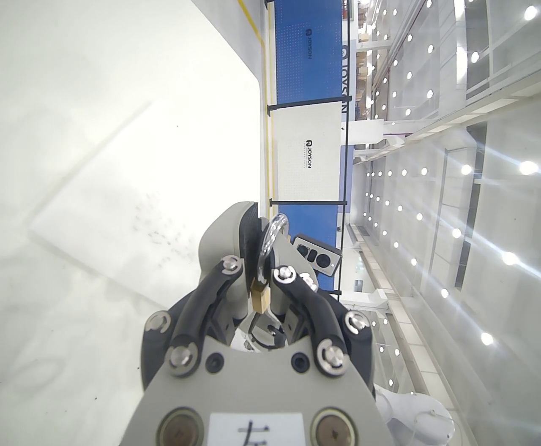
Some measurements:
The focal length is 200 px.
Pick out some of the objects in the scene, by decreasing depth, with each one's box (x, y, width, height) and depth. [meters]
- blue partition panel: [279, 205, 58, 86], 3.018 m
- white partition panel: [272, 102, 70, 99], 2.803 m
- blue partition panel: [274, 0, 68, 104], 2.411 m

